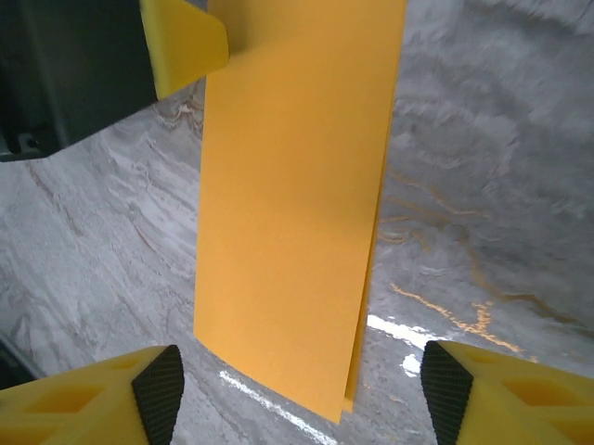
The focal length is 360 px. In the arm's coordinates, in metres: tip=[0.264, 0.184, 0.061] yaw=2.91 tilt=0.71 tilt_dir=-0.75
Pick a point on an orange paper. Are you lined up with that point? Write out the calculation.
Orange paper: at (298, 118)
Spot straight below the gripper: (384, 304)
Offset right in the picture ≈ -0.036 m
Offset up in the picture ≈ 0.072 m
Picture right, in the arm's axes = (cos(yaw), sin(yaw)) = (cos(2.91), sin(2.91)) = (-0.973, 0.230)
Picture up, in the arm's axes = (-sin(yaw), cos(yaw)) = (-0.230, -0.973)
Move = offset right × picture right + offset up × picture up = -0.036 × (-0.973, 0.230) + 0.072 × (-0.230, -0.973) = (0.018, -0.078) m
New position = tip + move = (0.264, 0.184) + (0.018, -0.078) = (0.282, 0.106) m
Length of the move = √(0.018² + (-0.078)²) = 0.080 m
Lined up (within 0.02 m)? 0.080 ≥ 0.02, so no
